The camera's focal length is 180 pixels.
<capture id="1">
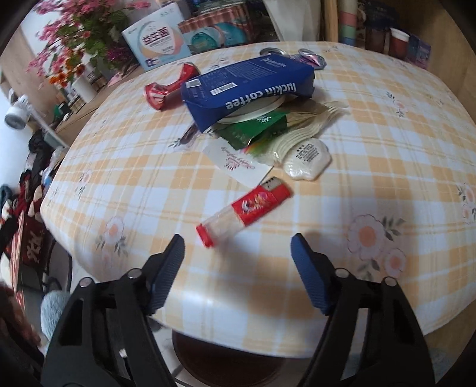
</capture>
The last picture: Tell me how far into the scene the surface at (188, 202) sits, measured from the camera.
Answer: 17.8 centimetres
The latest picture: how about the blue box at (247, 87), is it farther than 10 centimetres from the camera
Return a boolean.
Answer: true
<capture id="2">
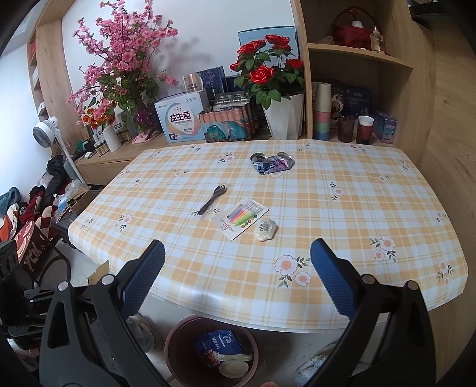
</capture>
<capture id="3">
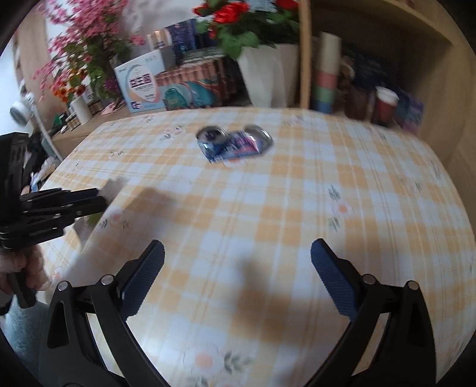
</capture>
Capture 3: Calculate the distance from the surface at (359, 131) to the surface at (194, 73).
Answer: 43.6 centimetres
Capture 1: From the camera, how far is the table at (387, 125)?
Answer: 16.7 centimetres
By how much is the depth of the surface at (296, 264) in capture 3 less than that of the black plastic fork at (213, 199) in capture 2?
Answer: 27.9 centimetres
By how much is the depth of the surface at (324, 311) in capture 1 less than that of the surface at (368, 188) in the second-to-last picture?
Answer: 32.6 centimetres
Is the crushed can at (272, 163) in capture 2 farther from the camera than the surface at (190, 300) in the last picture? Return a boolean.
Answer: true
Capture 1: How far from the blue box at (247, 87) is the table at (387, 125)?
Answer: 18.4 centimetres
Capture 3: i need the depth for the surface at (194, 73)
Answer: 40.7 centimetres
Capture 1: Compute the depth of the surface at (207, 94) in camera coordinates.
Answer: 17.8 centimetres
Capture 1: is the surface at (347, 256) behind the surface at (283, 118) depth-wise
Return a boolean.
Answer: false
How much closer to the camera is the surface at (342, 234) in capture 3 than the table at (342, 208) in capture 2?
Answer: 17.3 centimetres
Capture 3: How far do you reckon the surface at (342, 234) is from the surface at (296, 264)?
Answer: 6.9 centimetres
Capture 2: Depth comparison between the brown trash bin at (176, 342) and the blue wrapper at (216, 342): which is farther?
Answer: the blue wrapper
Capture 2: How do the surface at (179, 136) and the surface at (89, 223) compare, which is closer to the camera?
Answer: the surface at (89, 223)
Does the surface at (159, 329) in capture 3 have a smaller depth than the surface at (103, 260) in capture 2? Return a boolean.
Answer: true
